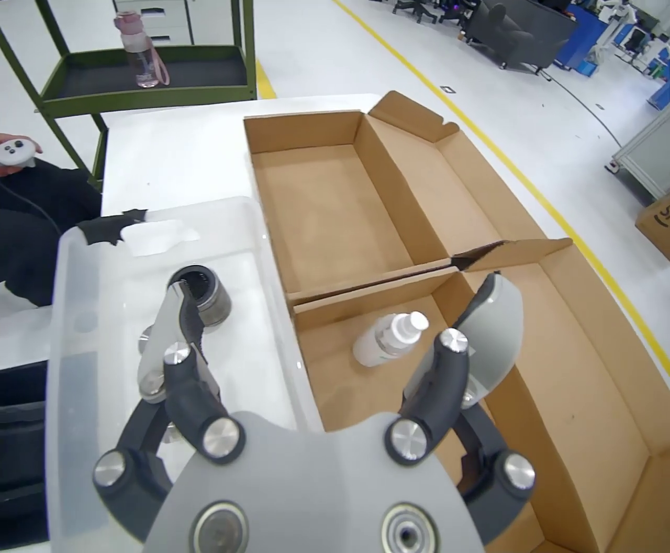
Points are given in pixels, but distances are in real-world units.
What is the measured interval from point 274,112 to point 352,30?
283.1 cm

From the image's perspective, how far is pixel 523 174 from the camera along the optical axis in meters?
1.565

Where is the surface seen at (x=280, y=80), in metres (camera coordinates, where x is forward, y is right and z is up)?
(1.727, -0.323, 1.331)

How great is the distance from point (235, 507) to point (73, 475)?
253mm

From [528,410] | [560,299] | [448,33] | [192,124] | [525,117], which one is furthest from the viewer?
[448,33]

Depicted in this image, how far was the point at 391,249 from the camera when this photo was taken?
38.4 cm

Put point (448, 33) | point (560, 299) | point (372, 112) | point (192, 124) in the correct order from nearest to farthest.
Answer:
1. point (560, 299)
2. point (372, 112)
3. point (192, 124)
4. point (448, 33)

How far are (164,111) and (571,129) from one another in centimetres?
315.6

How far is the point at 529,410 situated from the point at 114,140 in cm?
73.9

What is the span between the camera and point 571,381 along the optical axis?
27.7 cm

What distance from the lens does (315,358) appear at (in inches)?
11.80

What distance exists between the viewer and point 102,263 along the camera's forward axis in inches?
11.31

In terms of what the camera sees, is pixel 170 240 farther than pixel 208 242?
No

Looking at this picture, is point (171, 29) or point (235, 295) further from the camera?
point (171, 29)

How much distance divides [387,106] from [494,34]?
3.431m

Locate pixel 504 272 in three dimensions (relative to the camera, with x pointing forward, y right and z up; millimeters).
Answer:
(333, 245, -6)

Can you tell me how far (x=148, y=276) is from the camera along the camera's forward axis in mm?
324

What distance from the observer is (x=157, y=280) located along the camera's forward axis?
1.062ft

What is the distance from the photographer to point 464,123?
1.771 meters

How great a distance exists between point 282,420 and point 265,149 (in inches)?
16.58

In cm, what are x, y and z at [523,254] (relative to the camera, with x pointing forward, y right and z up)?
(33.3, 27.3, 1.8)

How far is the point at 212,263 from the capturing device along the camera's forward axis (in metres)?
0.343

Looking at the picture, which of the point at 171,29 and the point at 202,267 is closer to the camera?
the point at 202,267
